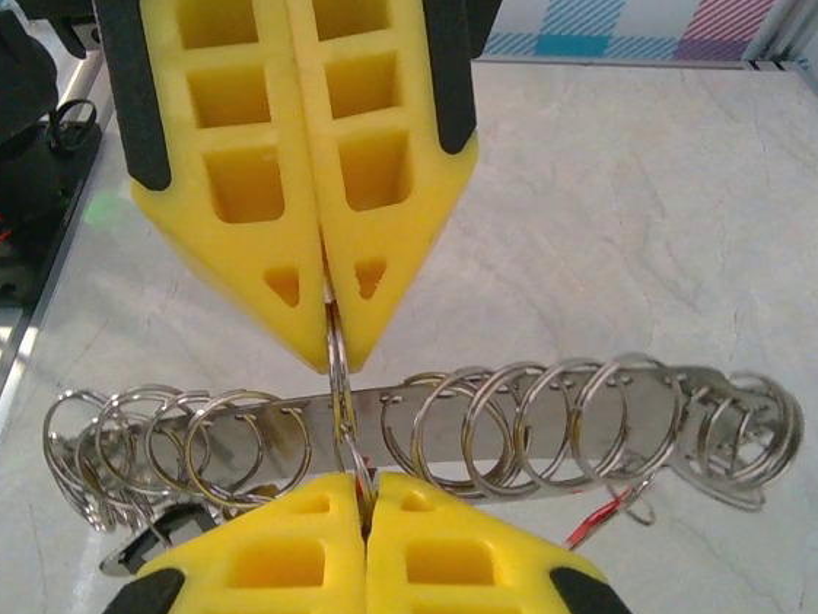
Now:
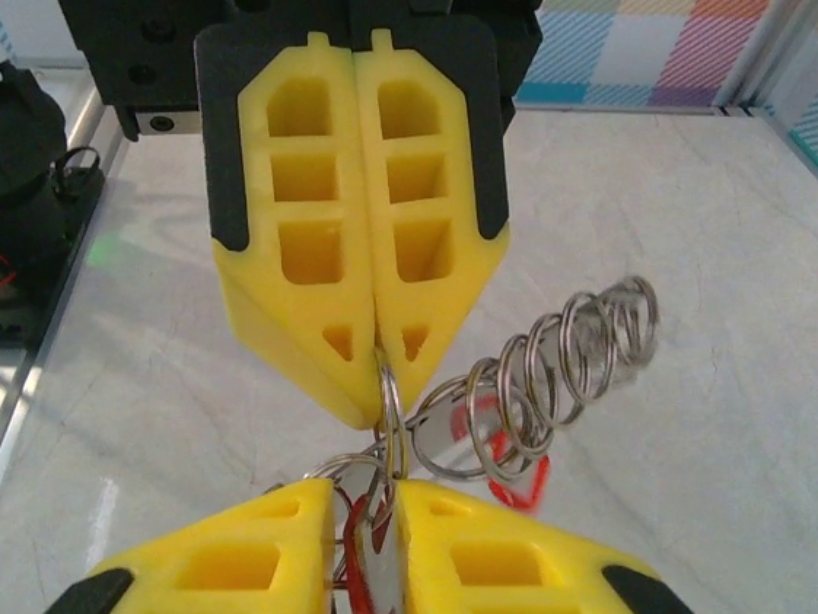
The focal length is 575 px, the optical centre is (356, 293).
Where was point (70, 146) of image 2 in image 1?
[66, 99]
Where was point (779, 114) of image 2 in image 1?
[813, 68]
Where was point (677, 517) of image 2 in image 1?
[693, 486]
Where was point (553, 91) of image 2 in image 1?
[573, 43]
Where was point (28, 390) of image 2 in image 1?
[24, 350]
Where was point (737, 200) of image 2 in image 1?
[765, 159]
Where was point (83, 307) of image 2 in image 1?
[81, 265]
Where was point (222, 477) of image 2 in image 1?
hidden
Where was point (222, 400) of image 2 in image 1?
[223, 362]
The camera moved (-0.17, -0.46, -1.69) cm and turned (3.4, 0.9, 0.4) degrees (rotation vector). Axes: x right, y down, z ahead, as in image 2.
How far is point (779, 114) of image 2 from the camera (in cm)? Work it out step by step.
In image 1: (813, 68)
Lens distortion: small
Corrected for the turn = (813, 68) rotated by (-3.4, -0.9, -0.4) degrees = (788, 106)
Shift in x = 788 − 779 = 9 px, too small to triangulate
Depth by eye ≈ 69.2 cm
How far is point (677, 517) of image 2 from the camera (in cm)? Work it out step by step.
In image 1: (693, 486)
Lens distortion: small
Corrected for the turn = (693, 486) rotated by (-3.4, -0.9, -0.4) degrees = (690, 520)
Shift in x = 690 − 677 = 13 px
Pixels from centre = 690 − 356 = 334 px
Depth = (focal length × move right − pixels from centre × move ahead) / shift = (575 × (-0.17) − 334 × (-1.69)) / 13 = (-97.75 − (-564.46)) / 13 = 466.71 / 13 = 35.9 cm
